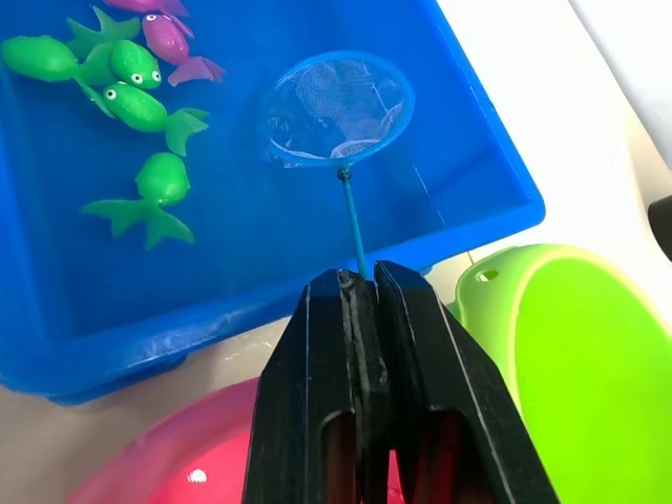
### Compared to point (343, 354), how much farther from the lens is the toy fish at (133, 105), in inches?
approx. 4.0 inches

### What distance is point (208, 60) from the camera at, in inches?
approx. 8.0 inches

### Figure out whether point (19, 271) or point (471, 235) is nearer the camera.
point (19, 271)

